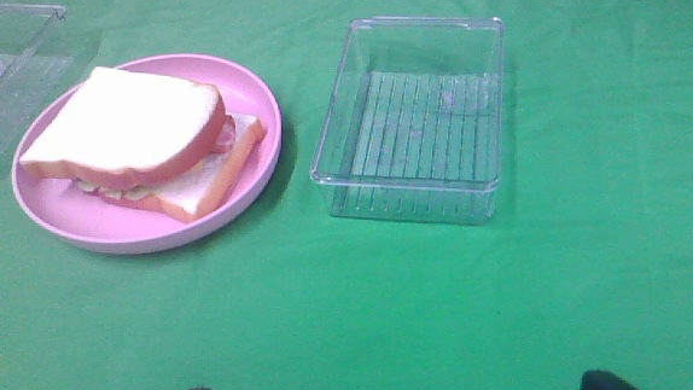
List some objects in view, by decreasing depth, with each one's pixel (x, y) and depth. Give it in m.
pink plate: [59, 207], 0.466 m
sandwich: [168, 145], 0.439 m

